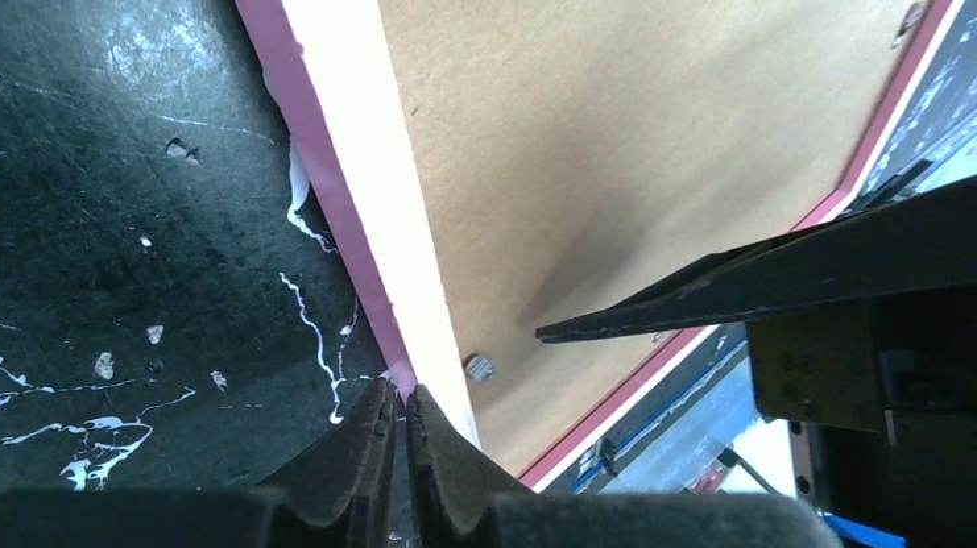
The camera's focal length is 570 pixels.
the brown backing board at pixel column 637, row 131 depth along approach from fingertips = 0.079 metres
